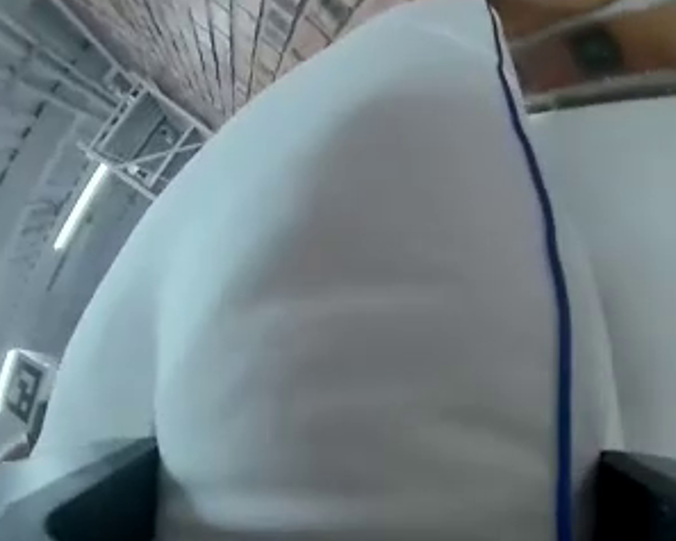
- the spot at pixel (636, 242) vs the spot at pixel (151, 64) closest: the spot at pixel (636, 242)
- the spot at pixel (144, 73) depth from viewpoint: 1.95 metres
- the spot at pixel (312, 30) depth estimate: 0.45 metres
